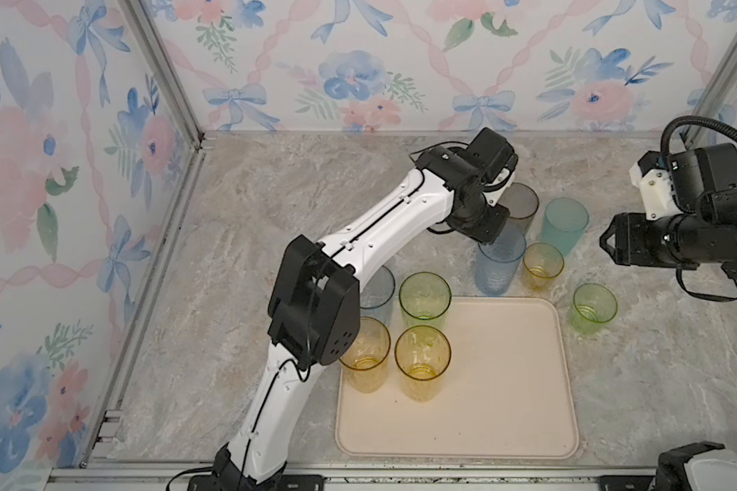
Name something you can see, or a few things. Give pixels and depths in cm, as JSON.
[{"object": "tall green plastic cup", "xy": [429, 294], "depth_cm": 80.8}, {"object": "small green plastic cup", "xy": [593, 305], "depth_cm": 95.1}, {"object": "teal plastic cup", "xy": [565, 218], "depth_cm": 97.0}, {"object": "beige plastic tray", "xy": [509, 390], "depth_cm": 86.8}, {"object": "small yellow plastic cup", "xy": [542, 262], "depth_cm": 100.2}]
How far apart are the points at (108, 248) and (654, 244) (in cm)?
89.3
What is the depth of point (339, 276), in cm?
54.3
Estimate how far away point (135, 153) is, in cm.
103.4
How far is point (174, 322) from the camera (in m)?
0.940
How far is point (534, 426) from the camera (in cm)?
82.2
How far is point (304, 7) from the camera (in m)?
1.030
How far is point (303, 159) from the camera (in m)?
1.204
